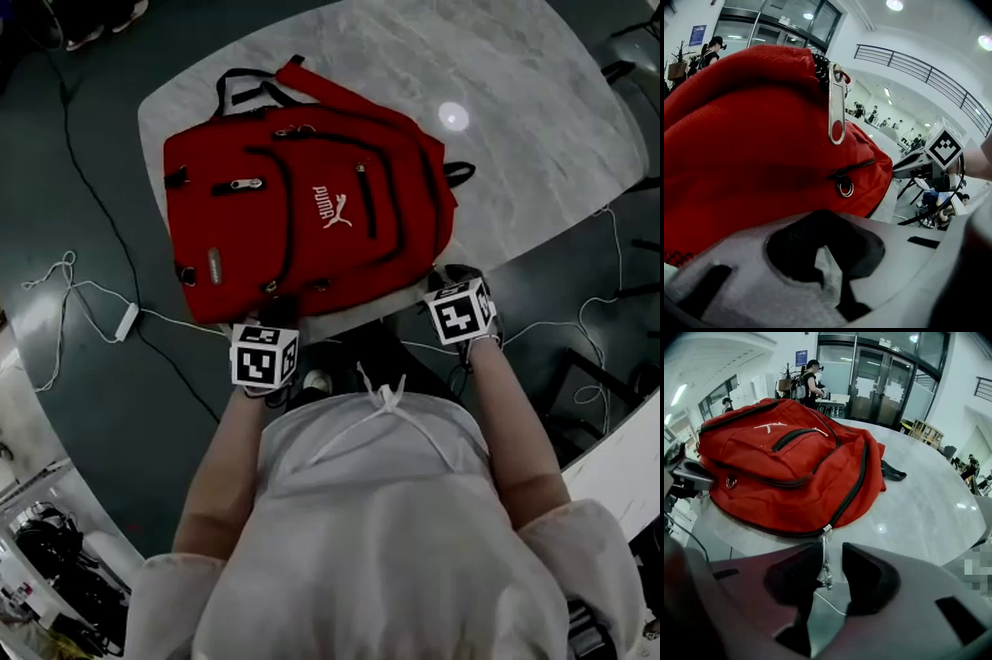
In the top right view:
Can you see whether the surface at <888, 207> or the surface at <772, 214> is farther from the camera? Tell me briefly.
It's the surface at <888, 207>.

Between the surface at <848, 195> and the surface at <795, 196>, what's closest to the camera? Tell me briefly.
That would be the surface at <795, 196>.

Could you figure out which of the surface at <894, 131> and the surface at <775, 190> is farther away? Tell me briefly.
The surface at <894, 131>, by depth.

